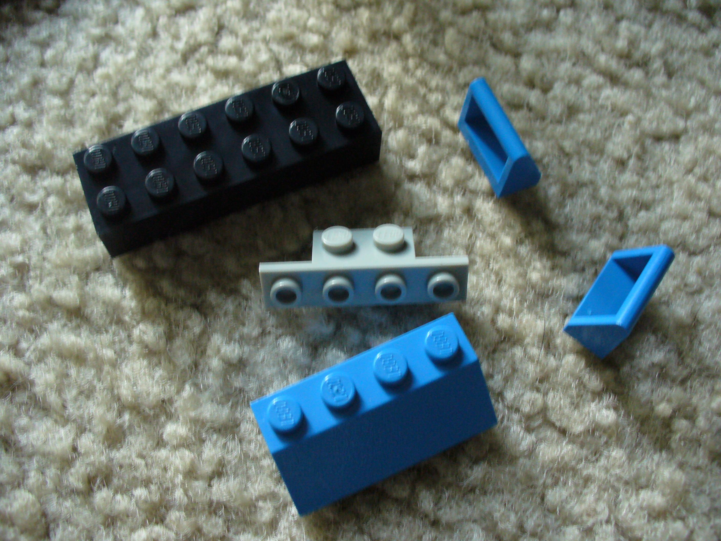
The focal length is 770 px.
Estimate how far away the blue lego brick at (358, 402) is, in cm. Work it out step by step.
Endpoints: (275, 462), (482, 370)
True span ≈ 3.3 cm
Apparent span = √((482 - 275)² + (462 - 370)²) = 227 px
Depth = focal length × true span / apparent span = 770 × 3.3 / 227 = 11.2 cm
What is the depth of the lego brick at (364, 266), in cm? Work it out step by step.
Endpoints: (258, 268), (468, 262)
True span ≈ 3.3 cm
Apparent span = √((468 - 258)² + (268 - 262)²) = 210 px
Depth = focal length × true span / apparent span = 770 × 3.3 / 210 = 12.1 cm
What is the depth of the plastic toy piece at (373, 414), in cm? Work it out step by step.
Endpoints: (273, 458), (480, 366)
True span ≈ 3.3 cm
Apparent span = √((480 - 273)² + (458 - 366)²) = 227 px
Depth = focal length × true span / apparent span = 770 × 3.3 / 227 = 11.2 cm
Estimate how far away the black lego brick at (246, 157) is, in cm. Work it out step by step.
Endpoints: (88, 208), (368, 106)
True span ≈ 5.0 cm
Apparent span = √((368 - 88)² + (208 - 106)²) = 298 px
Depth = focal length × true span / apparent span = 770 × 5.0 / 298 = 12.9 cm
